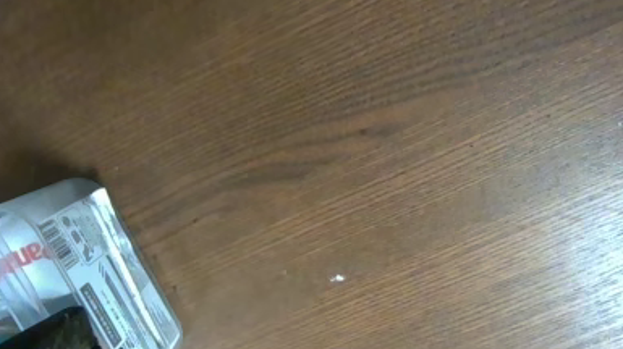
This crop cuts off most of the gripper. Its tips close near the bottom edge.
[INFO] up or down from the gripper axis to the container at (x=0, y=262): down
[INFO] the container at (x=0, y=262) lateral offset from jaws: 13.4 cm left
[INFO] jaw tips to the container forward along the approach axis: 9.2 cm
